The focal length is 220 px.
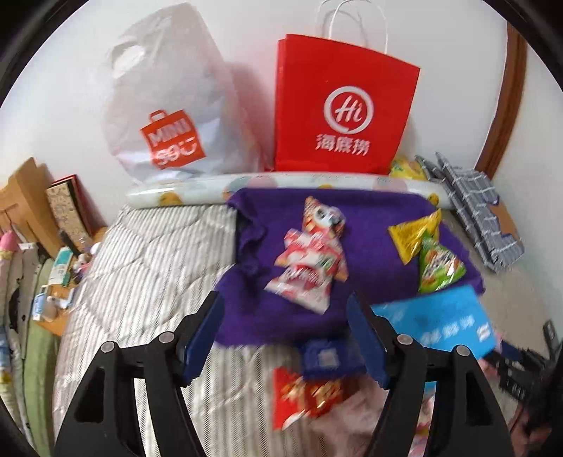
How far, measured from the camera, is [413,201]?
0.348 m

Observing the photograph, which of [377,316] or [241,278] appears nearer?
[377,316]

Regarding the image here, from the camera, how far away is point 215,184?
30.7 cm

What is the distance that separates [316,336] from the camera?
0.179 metres

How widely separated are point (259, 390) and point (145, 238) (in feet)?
0.831

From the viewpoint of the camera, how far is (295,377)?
0.486ft

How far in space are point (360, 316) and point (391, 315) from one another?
0.265 ft

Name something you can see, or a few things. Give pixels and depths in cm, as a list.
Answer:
- red paper bag (347,105): 29.2 cm
- purple cloth (369,218): 33.0 cm
- white plastic bag (169,116): 23.7 cm

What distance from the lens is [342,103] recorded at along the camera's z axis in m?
0.290

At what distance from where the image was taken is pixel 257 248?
26.7 centimetres

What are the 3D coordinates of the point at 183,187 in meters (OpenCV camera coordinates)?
(-0.156, -0.079, 0.299)

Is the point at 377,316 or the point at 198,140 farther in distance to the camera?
the point at 198,140

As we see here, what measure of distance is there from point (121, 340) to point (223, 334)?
0.125m

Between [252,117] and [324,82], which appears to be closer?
[324,82]

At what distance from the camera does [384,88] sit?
0.263 metres

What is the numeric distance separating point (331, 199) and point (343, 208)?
0.026 metres

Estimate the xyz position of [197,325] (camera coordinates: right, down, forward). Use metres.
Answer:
(-0.036, 0.035, 0.078)

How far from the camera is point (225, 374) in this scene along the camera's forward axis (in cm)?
16.2
